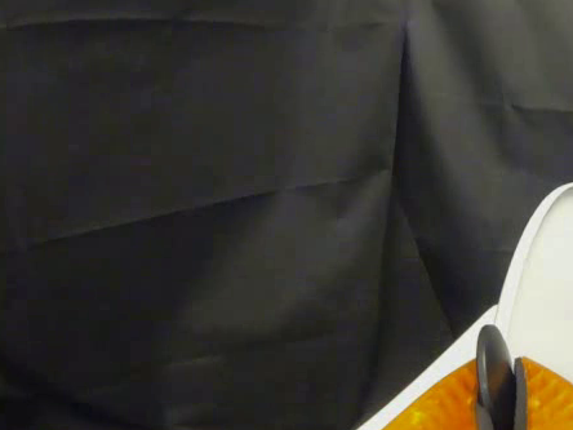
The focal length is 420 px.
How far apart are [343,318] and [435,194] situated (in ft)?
1.392

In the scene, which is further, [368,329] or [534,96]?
[368,329]

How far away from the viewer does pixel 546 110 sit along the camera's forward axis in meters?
0.843

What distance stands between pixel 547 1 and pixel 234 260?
1009mm

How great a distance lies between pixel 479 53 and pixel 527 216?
496mm

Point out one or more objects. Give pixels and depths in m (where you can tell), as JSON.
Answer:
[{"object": "toilet lid", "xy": [569, 288]}, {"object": "black cloth wall", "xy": [192, 87], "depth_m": 0.745}]

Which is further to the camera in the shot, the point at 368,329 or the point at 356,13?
the point at 368,329

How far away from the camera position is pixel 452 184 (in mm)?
983

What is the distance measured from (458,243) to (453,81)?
18.91 inches

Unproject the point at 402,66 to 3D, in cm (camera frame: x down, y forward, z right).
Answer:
(-42.9, 98.7, 26.7)

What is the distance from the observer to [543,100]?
841mm

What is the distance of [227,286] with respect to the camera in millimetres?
843

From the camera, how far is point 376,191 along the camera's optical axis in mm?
992

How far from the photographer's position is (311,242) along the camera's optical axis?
93.0cm

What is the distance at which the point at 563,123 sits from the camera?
0.824 m

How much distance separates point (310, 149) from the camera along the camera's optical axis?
90.2cm

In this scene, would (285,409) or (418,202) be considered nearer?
(285,409)

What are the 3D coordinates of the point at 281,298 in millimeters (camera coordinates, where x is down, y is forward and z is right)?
(199, 903, -20)
